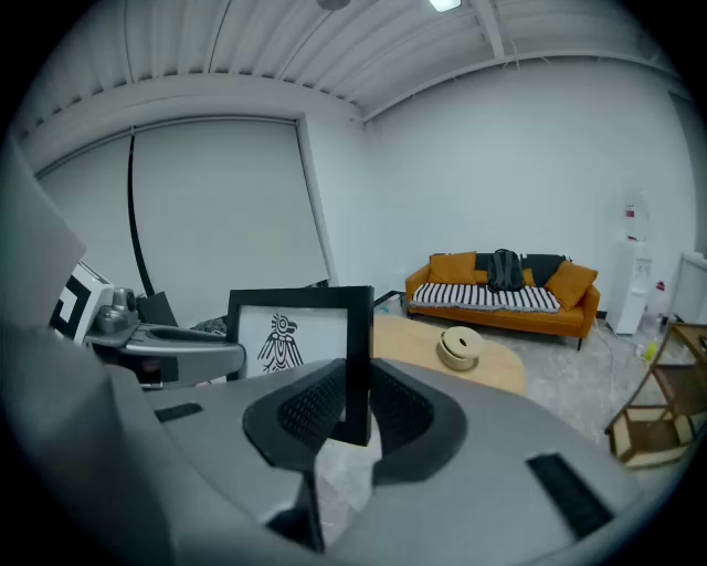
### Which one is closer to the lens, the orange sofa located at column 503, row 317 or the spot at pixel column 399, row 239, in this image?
The orange sofa located at column 503, row 317, by the look of it.

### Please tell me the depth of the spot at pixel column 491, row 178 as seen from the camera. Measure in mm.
1256mm from the camera.

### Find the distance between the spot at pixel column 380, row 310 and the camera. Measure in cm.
Estimated at 225cm.

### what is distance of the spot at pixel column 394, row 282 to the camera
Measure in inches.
99in, roughly.

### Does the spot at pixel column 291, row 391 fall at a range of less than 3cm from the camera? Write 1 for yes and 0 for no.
0

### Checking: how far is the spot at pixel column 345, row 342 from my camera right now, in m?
The camera is 0.11m from the spot at pixel column 345, row 342.

